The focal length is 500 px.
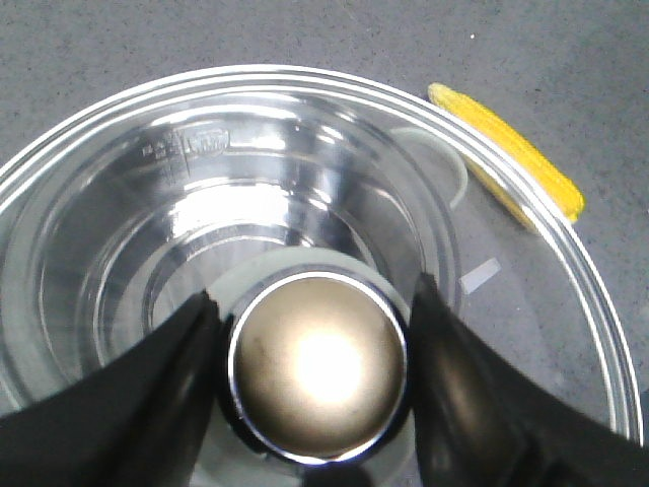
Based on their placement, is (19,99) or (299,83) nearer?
(299,83)

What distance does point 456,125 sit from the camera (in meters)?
0.217

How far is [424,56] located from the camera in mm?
553

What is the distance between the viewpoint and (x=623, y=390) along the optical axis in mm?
167

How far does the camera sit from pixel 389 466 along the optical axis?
0.110 meters

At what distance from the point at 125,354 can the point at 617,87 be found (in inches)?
24.21

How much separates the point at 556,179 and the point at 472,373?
381 mm

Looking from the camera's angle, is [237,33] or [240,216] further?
[237,33]

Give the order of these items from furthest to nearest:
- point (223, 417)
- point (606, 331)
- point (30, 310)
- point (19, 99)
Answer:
point (19, 99) → point (30, 310) → point (606, 331) → point (223, 417)

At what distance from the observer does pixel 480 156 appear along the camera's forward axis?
21.7 cm

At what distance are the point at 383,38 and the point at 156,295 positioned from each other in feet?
1.277

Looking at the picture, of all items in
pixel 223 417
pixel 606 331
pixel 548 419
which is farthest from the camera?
pixel 606 331

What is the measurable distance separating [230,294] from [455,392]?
56mm

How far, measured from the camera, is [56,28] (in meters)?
0.516

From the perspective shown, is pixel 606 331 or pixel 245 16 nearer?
pixel 606 331

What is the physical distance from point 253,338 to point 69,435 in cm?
4.4

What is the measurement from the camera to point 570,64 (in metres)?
0.569

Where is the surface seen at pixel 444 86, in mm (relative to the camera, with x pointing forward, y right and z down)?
(493, 118, -133)

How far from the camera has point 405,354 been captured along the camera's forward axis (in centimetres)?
10.8

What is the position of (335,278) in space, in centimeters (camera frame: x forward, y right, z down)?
(11.2, 0.2, 1.3)

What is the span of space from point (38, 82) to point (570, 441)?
53.6 centimetres

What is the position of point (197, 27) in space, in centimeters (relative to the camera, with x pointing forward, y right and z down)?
(53.9, -13.8, -20.8)

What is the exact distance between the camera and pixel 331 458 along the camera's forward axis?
9.6 cm
